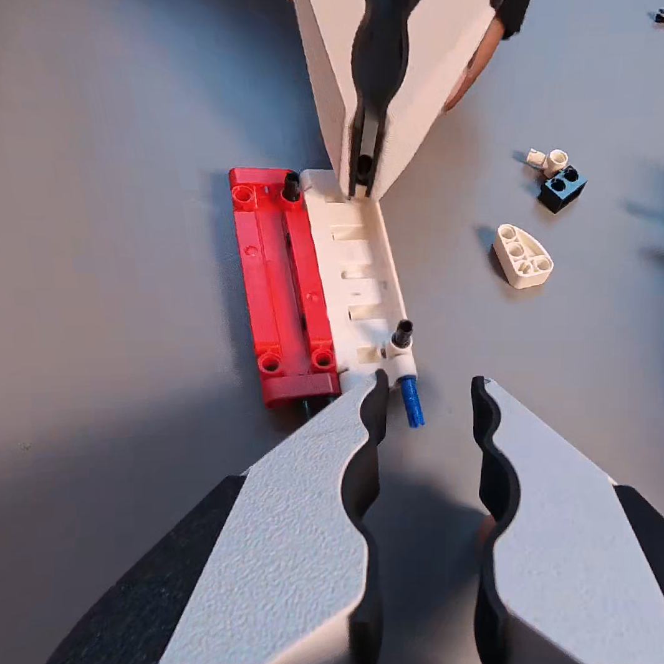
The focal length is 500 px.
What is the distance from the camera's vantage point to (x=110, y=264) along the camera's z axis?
0.194m

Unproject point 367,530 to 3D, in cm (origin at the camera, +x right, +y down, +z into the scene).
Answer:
(1.1, 6.0, 13.9)

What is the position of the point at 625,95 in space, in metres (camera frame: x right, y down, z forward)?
(0.137, -0.104, 0.231)

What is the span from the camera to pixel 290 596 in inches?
2.71

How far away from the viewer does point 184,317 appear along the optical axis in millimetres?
183

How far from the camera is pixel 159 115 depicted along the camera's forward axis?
227 millimetres

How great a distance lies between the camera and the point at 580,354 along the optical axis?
16.8 cm

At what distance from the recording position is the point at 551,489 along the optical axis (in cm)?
8.1

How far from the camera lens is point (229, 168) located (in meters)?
0.214

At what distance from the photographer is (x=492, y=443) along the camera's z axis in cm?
9.7

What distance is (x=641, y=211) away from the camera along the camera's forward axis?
0.198m
